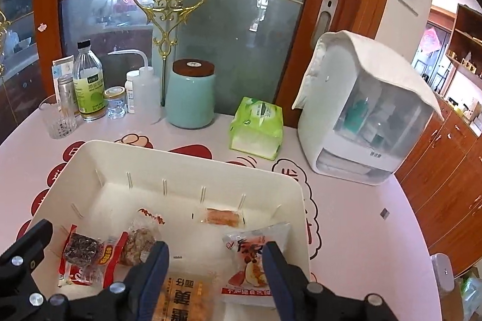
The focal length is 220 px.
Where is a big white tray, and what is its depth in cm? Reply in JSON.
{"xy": [288, 193], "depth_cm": 28.5}
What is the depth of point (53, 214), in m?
0.217
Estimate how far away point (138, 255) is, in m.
0.242
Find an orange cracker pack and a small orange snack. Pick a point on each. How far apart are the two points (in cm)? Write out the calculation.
Orange cracker pack: pixel (181, 306), depth: about 19.6 cm
Small orange snack: pixel (223, 216), depth: about 31.5 cm
Offset in the image plane: about 9.2 cm
Depth offset = 31.5 - 19.6 = 11.9 cm
Distance = sqrt(offset in the image plane^2 + depth offset^2) = sqrt(9.2^2 + 11.9^2) = 15.0 cm
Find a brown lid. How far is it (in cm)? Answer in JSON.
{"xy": [193, 69], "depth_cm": 37.5}
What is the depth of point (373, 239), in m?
0.337
